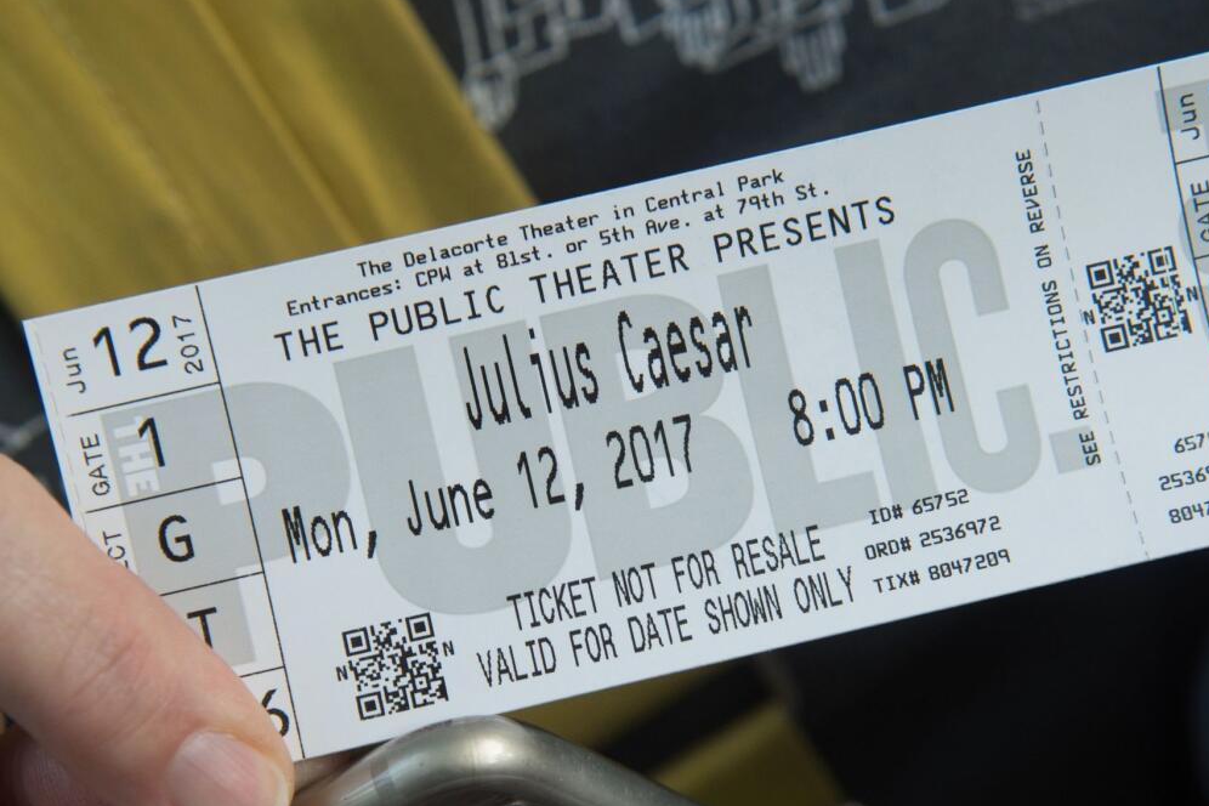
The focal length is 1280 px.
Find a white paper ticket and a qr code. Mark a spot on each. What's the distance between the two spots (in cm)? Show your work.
White paper ticket: at (750, 390), depth ≈ 13.3 cm
Qr code: at (395, 667), depth ≈ 13.0 cm
Offset in the image plane ≈ 4.6 cm
Depth offset = 13.3 - 13.0 = 0.3 cm
Distance = sqrt(offset in the image plane^2 + depth offset^2) = sqrt(4.6^2 + 0.3^2) = 4.6 cm
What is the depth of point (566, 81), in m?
0.184
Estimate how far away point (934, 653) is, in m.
0.198
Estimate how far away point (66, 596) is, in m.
0.112
